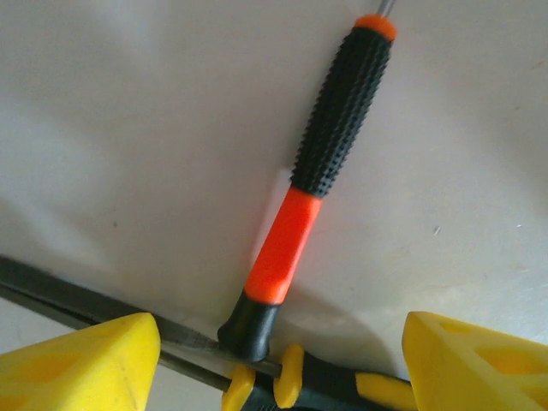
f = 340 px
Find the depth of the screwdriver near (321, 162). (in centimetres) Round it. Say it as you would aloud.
nine centimetres

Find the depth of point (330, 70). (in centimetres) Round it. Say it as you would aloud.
nine centimetres

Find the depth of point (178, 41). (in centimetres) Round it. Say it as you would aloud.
nine centimetres

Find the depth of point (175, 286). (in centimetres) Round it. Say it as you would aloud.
ten centimetres

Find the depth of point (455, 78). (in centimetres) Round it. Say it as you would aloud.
nine centimetres

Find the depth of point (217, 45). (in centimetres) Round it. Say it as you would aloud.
nine centimetres

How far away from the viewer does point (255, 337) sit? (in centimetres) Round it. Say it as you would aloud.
nine centimetres

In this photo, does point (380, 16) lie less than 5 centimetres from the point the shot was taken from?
no

